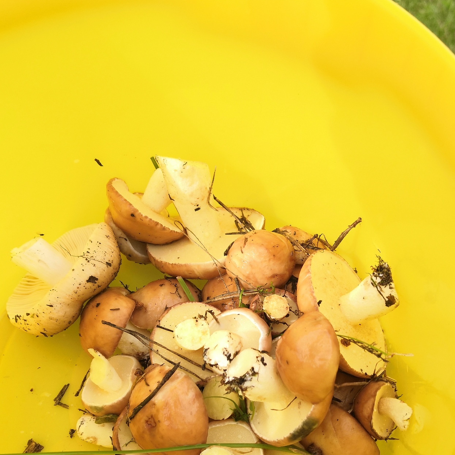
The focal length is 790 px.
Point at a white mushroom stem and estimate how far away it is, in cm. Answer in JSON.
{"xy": [257, 377], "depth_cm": 38.0}
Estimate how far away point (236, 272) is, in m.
0.430
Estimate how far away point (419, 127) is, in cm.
43.7
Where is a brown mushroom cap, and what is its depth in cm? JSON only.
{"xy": [168, 415], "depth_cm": 38.3}
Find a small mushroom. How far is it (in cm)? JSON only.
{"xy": [61, 278], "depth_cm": 44.9}
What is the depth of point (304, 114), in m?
0.485
